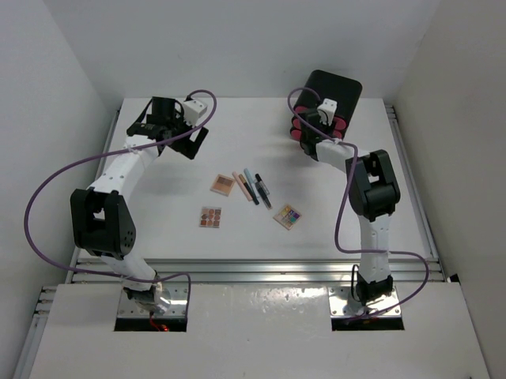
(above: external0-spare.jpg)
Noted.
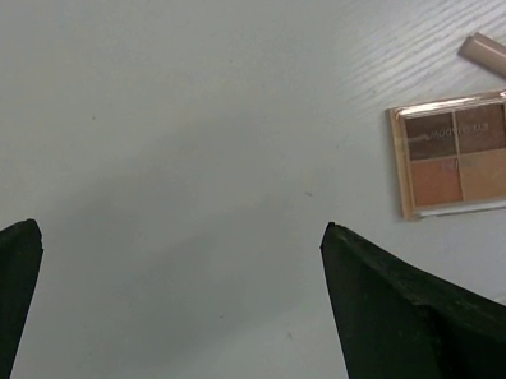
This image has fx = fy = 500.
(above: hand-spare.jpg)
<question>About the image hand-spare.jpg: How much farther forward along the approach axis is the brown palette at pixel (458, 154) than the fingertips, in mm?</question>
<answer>Around 106 millimetres</answer>
